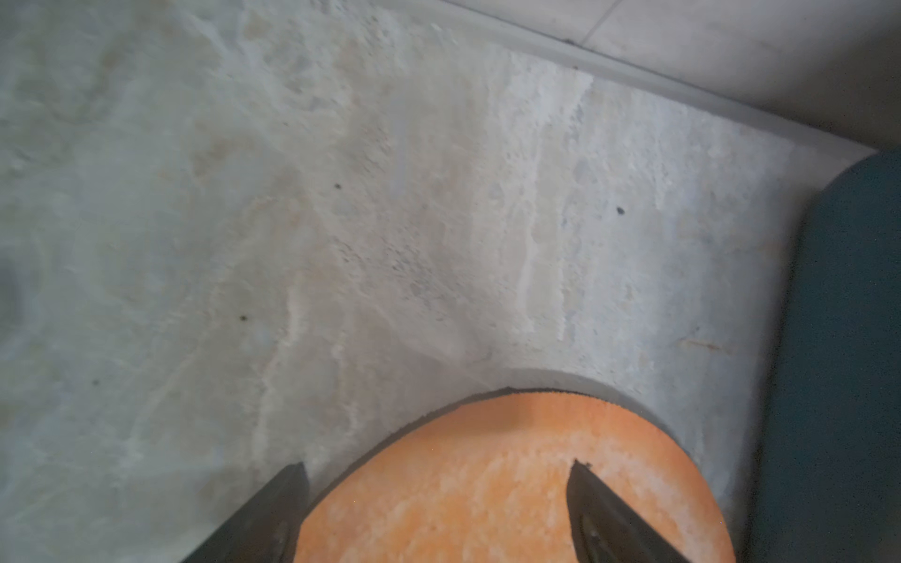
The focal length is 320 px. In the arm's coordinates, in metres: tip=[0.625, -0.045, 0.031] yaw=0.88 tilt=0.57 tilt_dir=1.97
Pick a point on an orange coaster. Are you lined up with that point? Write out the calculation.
Orange coaster: at (461, 493)
Going straight down, the gripper lands at: (435, 455)
Error right in the image ≈ 0.009 m
Error up in the image ≈ -0.013 m
Image right, in the arm's axes = (cos(yaw), sin(yaw)) = (cos(0.88), sin(0.88)) = (0.637, 0.771)
Image up, in the arm's axes = (-sin(yaw), cos(yaw)) = (-0.771, 0.637)
Move = error right · image right + error up · image up = 0.009 · (0.637, 0.771) + (-0.013) · (-0.771, 0.637) = (0.016, -0.001) m
Goal = tip + move = (0.625, -0.045) + (0.016, -0.001) = (0.641, -0.046) m
Distance to move = √(0.016² + (-0.001)²) = 0.016 m
Lined up (within 0.02 m)? 0.016 < 0.02, so yes
